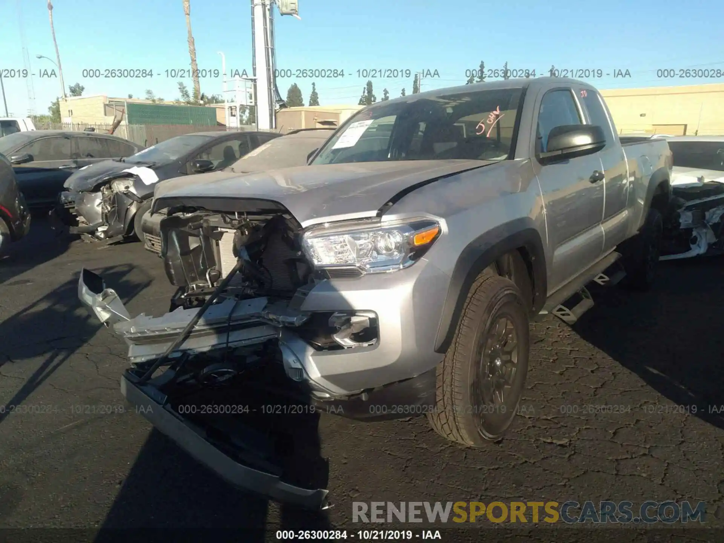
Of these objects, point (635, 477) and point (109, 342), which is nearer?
point (635, 477)

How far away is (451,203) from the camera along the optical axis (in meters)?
2.52

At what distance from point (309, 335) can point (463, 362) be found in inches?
29.0

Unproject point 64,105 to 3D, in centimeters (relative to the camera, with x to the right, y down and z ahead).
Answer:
(-2227, -1240, 4009)

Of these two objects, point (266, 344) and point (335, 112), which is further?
point (335, 112)

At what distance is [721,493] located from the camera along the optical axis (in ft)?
8.21

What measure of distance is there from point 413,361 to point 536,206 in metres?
1.39

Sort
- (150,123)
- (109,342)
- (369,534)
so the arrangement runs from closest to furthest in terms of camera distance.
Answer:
(369,534) < (109,342) < (150,123)

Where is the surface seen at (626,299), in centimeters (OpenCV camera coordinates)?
(264, 28, 535)

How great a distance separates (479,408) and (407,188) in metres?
1.13

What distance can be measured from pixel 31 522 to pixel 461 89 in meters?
3.71

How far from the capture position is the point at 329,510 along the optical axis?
2.46 meters

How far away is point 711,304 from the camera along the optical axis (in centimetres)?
517

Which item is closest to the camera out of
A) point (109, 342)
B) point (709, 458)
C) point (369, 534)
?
point (369, 534)

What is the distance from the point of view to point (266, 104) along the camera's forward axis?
15938 mm

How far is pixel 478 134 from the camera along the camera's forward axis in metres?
3.53

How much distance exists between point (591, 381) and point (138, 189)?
6.02 metres

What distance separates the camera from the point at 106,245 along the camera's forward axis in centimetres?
809

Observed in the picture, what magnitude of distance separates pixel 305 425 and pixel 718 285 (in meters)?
5.03

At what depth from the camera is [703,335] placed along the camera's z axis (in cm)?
438

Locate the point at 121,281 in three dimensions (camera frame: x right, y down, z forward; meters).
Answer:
(-2.76, 0.11, 6.15)

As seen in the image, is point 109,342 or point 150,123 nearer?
point 109,342

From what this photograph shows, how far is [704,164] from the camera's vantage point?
769 centimetres
